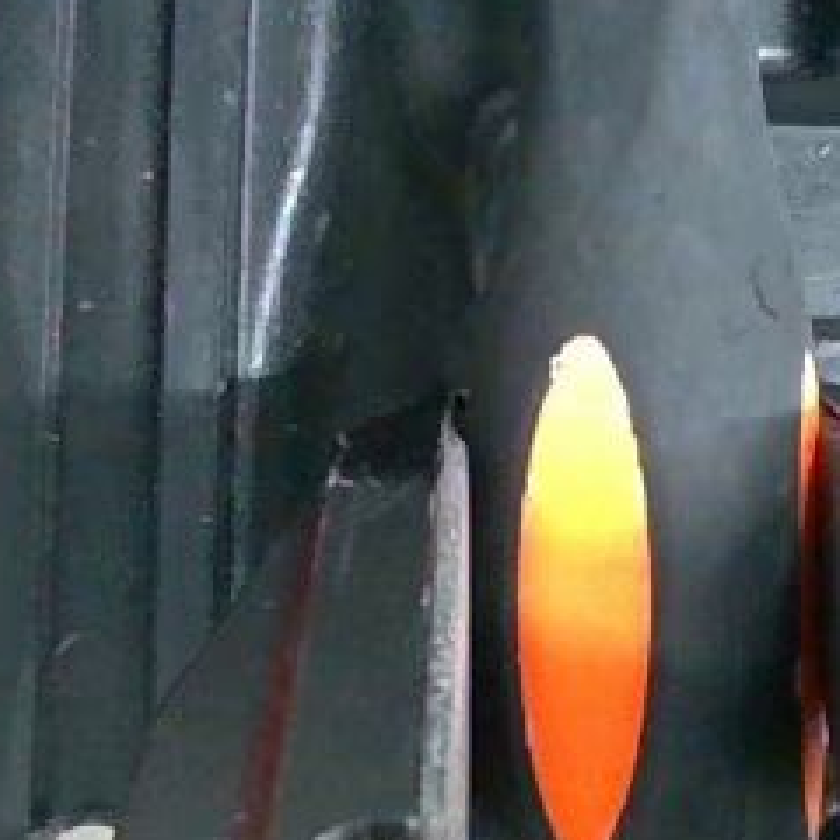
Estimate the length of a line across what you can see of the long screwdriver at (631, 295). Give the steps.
Physical size: about 2.0 cm
Edges: (484, 295), (799, 295)
Apparent size = 799 - 484 = 315 px
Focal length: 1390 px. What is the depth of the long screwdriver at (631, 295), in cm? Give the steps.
Depth = focal length * physical size / apparent size = 1390 * 2.0 / 315 = 8.8 cm
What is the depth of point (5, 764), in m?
0.088
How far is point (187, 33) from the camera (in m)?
0.091
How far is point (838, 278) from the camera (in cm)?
11.2
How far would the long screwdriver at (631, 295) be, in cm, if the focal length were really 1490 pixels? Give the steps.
Depth = focal length * physical size / apparent size = 1490 * 2.0 / 315 = 9.5 cm
